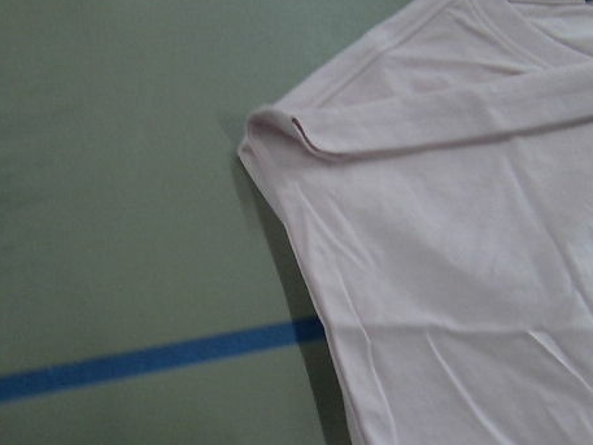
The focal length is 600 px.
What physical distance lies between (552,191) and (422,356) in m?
0.102

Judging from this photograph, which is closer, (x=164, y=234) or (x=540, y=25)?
(x=164, y=234)

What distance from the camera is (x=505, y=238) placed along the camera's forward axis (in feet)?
0.877

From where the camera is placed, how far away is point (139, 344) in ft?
0.743

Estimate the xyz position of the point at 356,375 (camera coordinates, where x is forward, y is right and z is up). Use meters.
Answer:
(0.232, 0.023, -0.059)

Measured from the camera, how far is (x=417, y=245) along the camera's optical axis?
0.259m

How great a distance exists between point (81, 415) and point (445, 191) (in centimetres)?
17.7

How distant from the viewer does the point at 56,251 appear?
0.776 ft

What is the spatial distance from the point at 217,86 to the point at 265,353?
4.90 inches

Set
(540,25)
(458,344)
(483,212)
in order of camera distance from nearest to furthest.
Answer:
1. (458,344)
2. (483,212)
3. (540,25)

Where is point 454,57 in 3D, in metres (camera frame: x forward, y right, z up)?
(0.303, 0.076, 0.080)

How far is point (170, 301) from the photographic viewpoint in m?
0.235

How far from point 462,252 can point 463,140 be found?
0.182 ft

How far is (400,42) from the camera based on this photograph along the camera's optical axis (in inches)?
11.88

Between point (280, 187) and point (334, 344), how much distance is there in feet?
0.234

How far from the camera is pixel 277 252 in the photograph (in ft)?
0.820

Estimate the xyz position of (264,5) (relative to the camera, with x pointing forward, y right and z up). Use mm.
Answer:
(299, -16, 105)

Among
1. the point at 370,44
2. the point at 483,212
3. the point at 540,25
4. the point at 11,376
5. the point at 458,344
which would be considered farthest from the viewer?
the point at 540,25

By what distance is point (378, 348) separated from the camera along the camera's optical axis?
23.8cm

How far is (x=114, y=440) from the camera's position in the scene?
0.694 ft

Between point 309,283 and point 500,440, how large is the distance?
0.094m

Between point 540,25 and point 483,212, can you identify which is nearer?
point 483,212
